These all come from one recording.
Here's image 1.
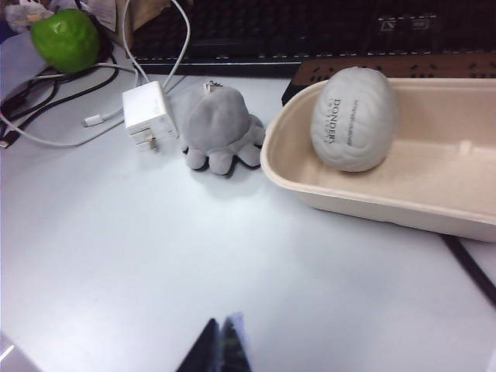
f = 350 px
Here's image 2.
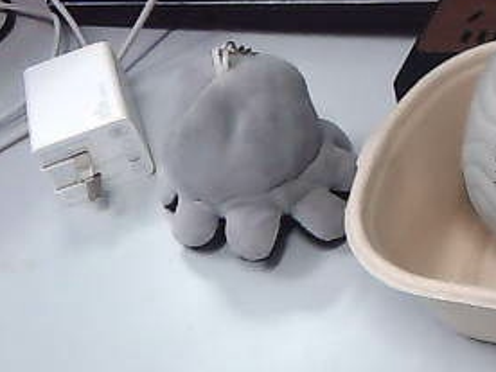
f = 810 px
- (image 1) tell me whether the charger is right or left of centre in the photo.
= left
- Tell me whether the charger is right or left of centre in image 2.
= left
